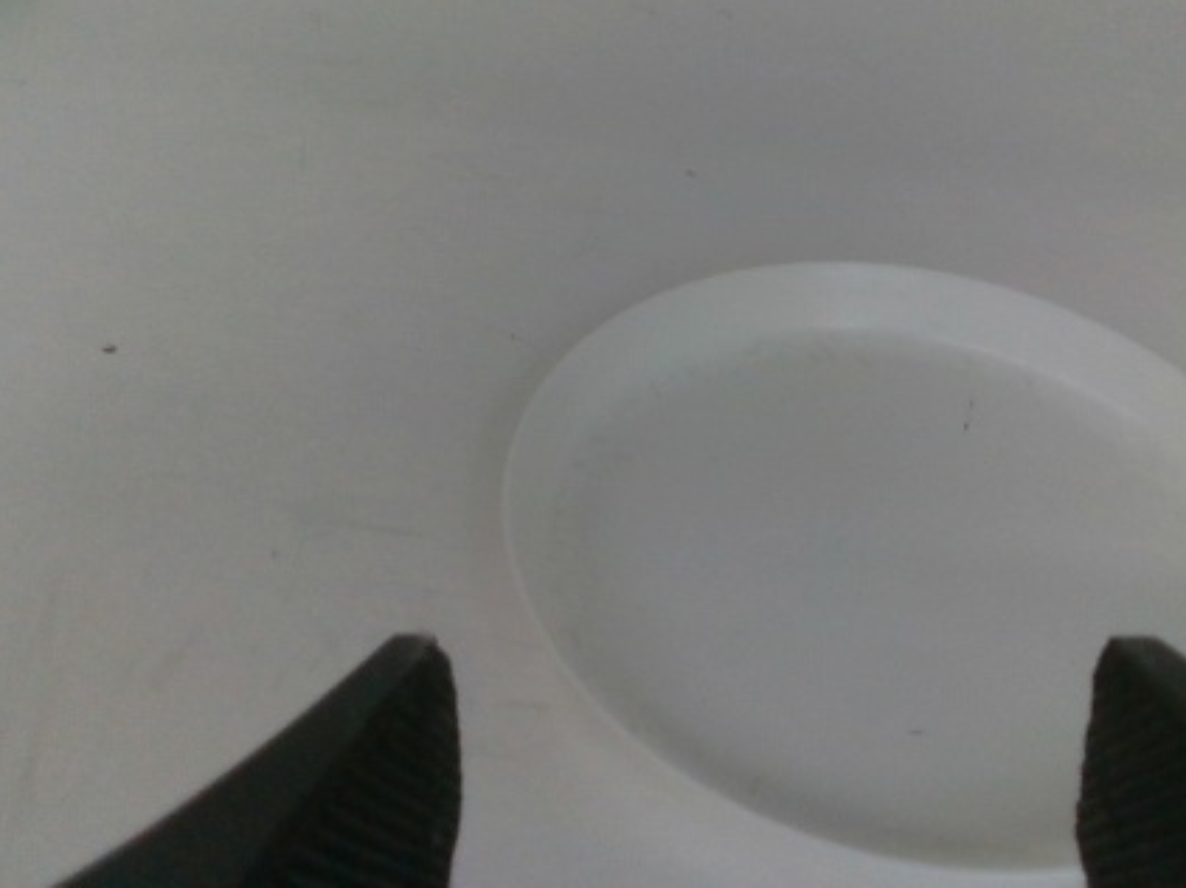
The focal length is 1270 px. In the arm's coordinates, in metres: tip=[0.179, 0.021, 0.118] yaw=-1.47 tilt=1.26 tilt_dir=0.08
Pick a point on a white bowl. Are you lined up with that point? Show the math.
White bowl: at (926, 569)
Spot straight below the gripper: below the picture
Error right in the picture ~ 0.052 m
Error up in the picture ~ 0.133 m
Picture right, in the arm's axes = (cos(yaw), sin(yaw)) = (cos(-1.47), sin(-1.47)) = (0.101, -0.995)
Picture up, in the arm's axes = (-sin(yaw), cos(yaw)) = (0.995, 0.101)
Move = error right * picture right + error up * picture up = 0.052 * (0.101, -0.995) + 0.133 * (0.995, 0.101) = (0.138, -0.038) m
Goal = tip + move = (0.179, 0.021) + (0.138, -0.038) = (0.317, -0.017) m
Length of the move = sqrt(0.138**2 + (-0.038)**2) = 0.143 m
Lined up (within 0.02 m)? 0.143 >= 0.02, so no
